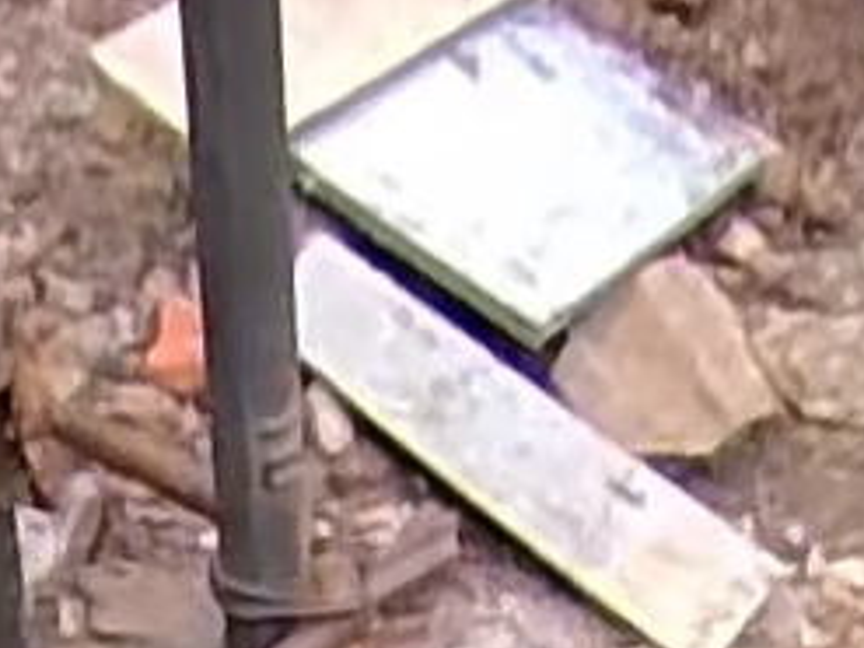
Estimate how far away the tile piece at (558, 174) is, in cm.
129.6
